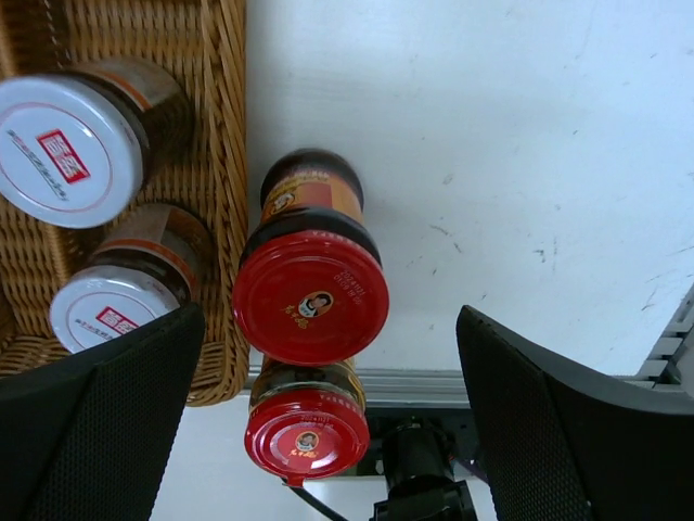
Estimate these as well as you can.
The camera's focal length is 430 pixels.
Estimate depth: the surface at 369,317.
Approx. 18.1 cm.
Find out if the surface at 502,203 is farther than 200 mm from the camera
Yes.
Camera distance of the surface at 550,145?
Approx. 28.6 cm.
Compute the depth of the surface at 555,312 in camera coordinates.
Approx. 36.2 cm.
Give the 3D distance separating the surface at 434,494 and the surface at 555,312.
Approx. 18.0 cm.
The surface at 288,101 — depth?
Approx. 26.0 cm.
